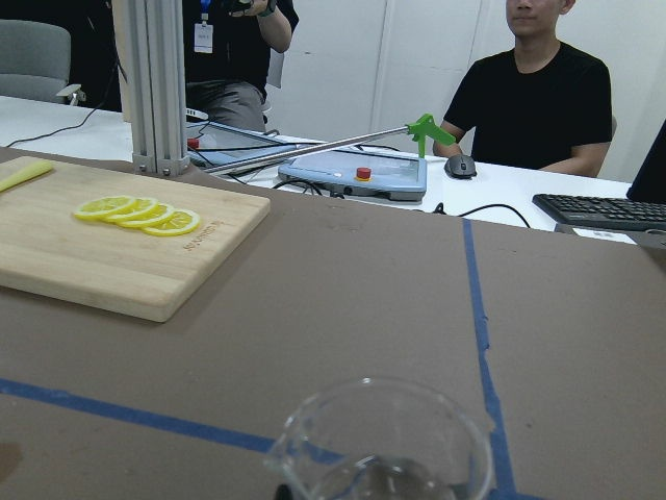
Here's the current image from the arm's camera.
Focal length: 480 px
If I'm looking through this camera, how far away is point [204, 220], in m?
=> Around 0.489 metres.
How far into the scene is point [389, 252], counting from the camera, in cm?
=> Around 50.4 centimetres.
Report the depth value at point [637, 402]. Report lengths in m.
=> Around 0.333 metres.
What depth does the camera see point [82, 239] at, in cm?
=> Around 42.9 centimetres.
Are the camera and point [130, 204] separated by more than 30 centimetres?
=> Yes.
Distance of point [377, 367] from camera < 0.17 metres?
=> No.
